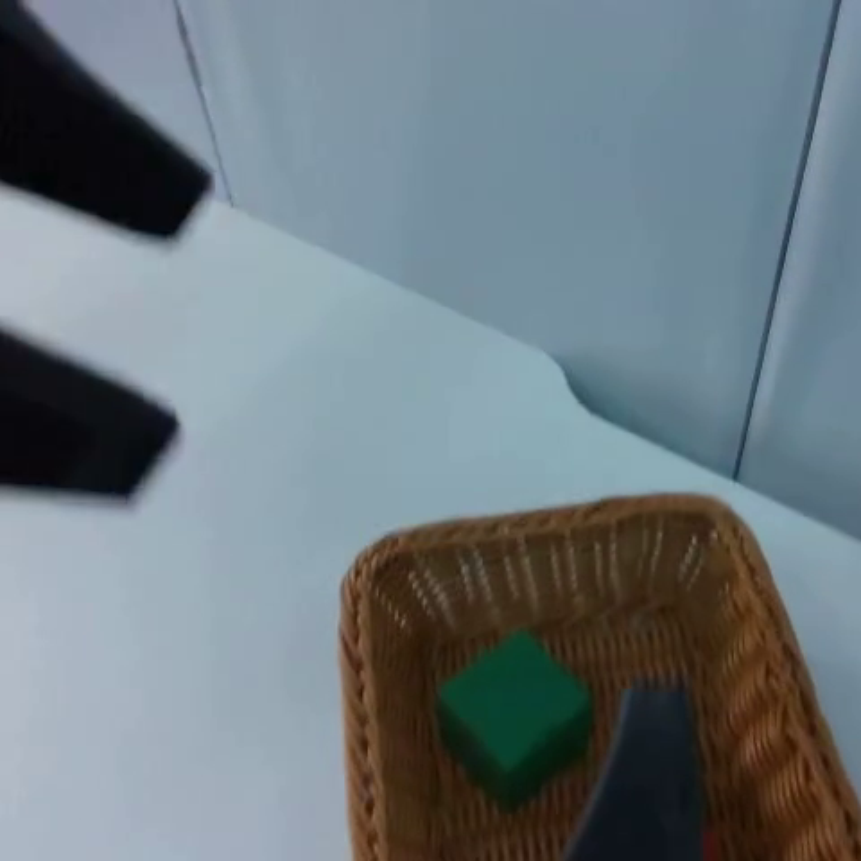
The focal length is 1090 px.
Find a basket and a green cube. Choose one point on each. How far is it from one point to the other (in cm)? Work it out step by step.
Basket: pixel (643, 587), depth ≈ 54.7 cm
Green cube: pixel (512, 713), depth ≈ 45.9 cm
Difference across the image ≈ 7.4 cm
Depth difference = 54.7 - 45.9 = 8.8 cm
Distance = √(difference across the image² + depth difference²) = √(7.4² + 8.8²) = 11.5 cm
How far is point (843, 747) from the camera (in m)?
0.519
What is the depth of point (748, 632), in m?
0.501
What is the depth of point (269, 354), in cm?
67.8
